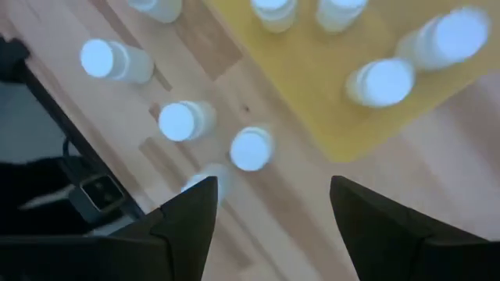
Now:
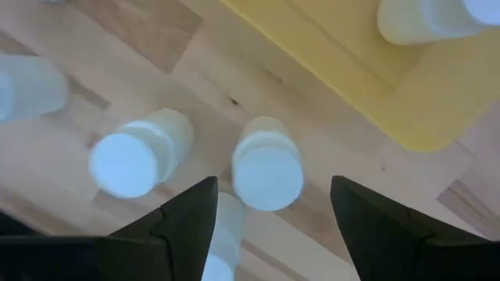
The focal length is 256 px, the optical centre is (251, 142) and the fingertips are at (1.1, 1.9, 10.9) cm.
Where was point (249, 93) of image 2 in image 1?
[258, 106]
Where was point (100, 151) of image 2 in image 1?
[166, 110]
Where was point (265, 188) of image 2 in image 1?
[246, 156]
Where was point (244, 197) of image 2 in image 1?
[233, 159]
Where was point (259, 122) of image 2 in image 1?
[257, 124]
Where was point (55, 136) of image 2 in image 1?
[133, 98]
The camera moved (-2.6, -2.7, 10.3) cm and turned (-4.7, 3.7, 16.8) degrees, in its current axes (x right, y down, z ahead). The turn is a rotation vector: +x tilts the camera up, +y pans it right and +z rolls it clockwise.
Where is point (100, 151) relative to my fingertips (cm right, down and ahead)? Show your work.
Same point in image 1: (166, 110)
Lens distortion: small
With the camera's turn undone = (166, 110) rotated by (4.7, -3.7, -16.8) degrees = (137, 117)
Disparity in x = 137 − 100 = 37 px
Pixels from centre = 137 − 251 = -114 px
Depth = (focal length × move right − pixels from centre × move ahead) ÷ disparity = (256 × (-2.6) − (-114) × 10.3) ÷ 37 = (-665.6 − (-1174.2)) ÷ 37 = 508.6 ÷ 37 = 13.7 cm
Right of the camera = (x − centre x) × depth ÷ focal length = (100 − 251) × 13.7 ÷ 256 = -8.1 cm
Down from the camera = (y − centre y) × depth ÷ focal length = (151 − 142) × 13.7 ÷ 256 = 0.5 cm
Offset = (right, down, depth) − fingertips = (-8.1, 0.5, 13.7) − (1.1, 1.9, 10.9) = (-9.2, -1.4, 2.8) cm
Would the fingertips close on that exact spot? no
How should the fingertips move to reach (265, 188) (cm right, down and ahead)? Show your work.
Same point in image 1: (246, 156)
Lens distortion: small
With the camera's turn undone = (246, 156) rotated by (4.7, -3.7, -16.8) degrees = (231, 139)
Disparity in y = 139 − 188 = -49 px
Pixels from centre = 139 − 142 = -3 px
Depth = (focal length × move down − pixels from centre × move ahead) ÷ disparity = (256 × (-2.7) − (-3) × 10.3) ÷ (-49) = (-691.2 − (-30.9)) ÷ (-49) = -660.3 ÷ (-49) = 13.5 cm
Right of the camera = (x − centre x) × depth ÷ focal length = (265 − 251) × 13.5 ÷ 256 = 0.7 cm
Down from the camera = (y − centre y) × depth ÷ focal length = (188 − 142) × 13.5 ÷ 256 = 2.4 cm
Offset = (right, down, depth) − fingertips = (0.7, 2.4, 13.5) − (1.1, 1.9, 10.9) = (-0.4, 0.5, 2.6) cm
Would the fingertips close on that exact spot? no
